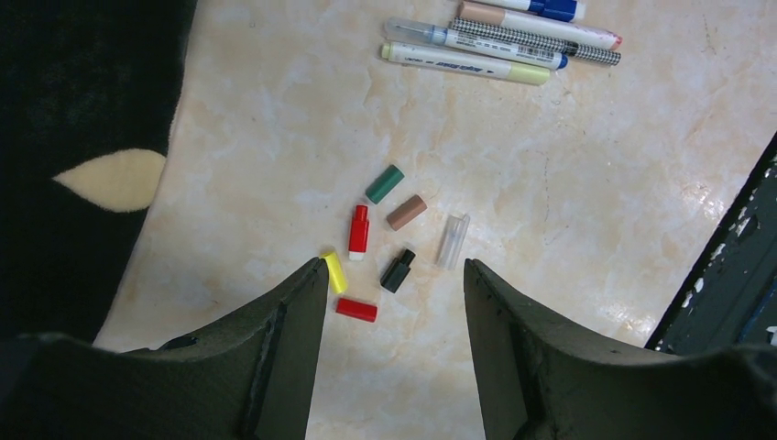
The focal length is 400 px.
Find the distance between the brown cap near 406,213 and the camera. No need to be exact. roughly 29 cm
